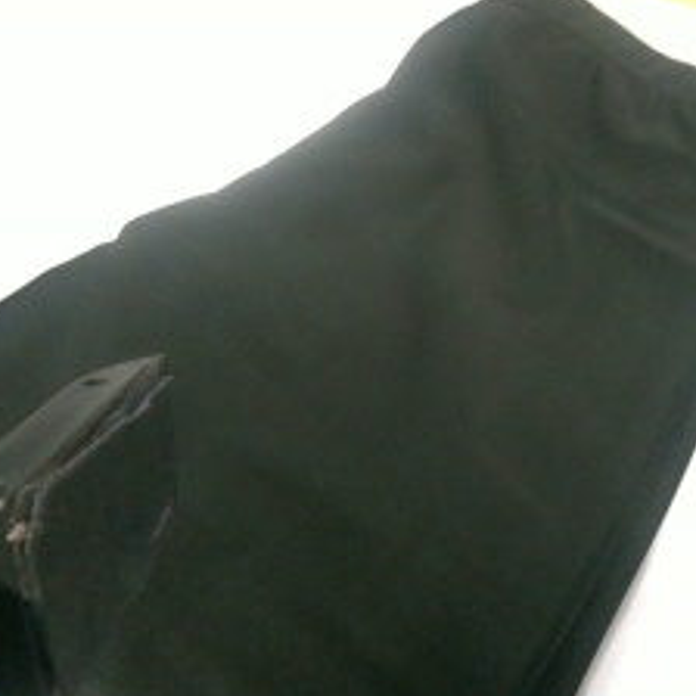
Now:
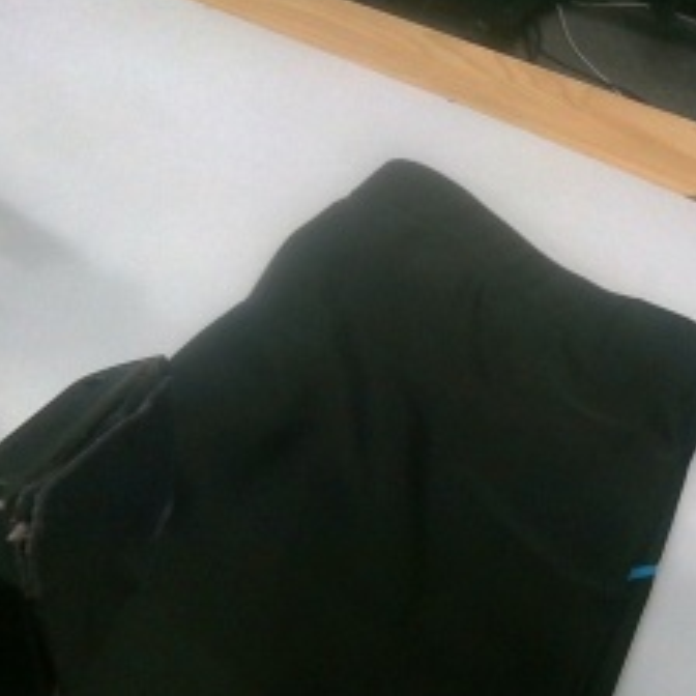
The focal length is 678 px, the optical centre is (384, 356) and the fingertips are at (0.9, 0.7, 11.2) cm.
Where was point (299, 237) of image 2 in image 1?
[430, 38]
